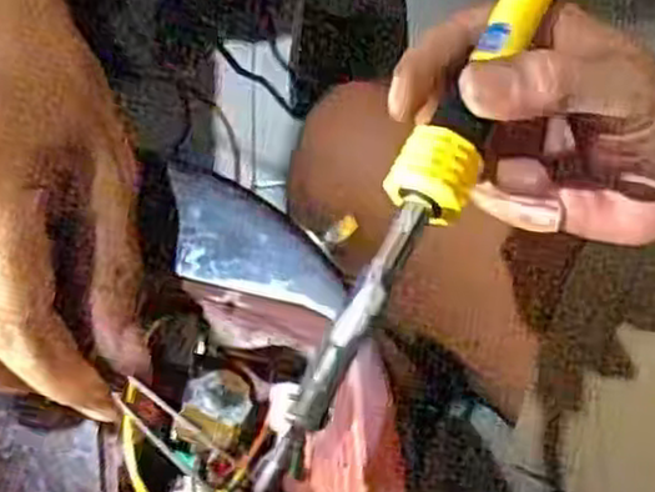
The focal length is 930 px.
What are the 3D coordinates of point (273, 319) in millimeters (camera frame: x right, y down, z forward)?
(-19, 26, 340)

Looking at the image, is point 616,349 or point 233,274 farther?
point 616,349

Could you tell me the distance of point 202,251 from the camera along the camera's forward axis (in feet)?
1.147

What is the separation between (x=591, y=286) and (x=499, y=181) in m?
0.156

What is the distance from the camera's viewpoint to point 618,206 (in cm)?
35.2

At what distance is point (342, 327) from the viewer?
27.2cm

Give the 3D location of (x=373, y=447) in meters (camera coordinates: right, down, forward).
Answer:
(0.016, 0.068, 0.319)

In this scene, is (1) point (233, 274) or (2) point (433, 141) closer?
(2) point (433, 141)

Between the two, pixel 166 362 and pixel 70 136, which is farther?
pixel 166 362

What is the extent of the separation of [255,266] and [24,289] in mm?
87

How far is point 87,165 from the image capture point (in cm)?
31.3

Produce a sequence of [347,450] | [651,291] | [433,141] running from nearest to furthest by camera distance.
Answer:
[433,141] → [347,450] → [651,291]

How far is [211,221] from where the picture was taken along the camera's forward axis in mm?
351

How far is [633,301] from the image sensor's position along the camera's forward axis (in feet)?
1.468

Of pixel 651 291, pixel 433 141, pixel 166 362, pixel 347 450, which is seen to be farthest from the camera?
pixel 651 291

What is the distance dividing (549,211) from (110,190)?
149mm

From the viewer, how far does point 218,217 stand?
35.1cm

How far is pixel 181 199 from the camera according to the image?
1.162 feet

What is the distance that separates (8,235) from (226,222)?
0.284 ft

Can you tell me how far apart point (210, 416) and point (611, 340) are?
0.714 ft

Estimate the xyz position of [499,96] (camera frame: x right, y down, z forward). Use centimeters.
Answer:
(5.5, -4.8, 29.2)

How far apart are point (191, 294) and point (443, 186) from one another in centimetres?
11.1

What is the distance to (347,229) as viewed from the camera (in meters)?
0.367
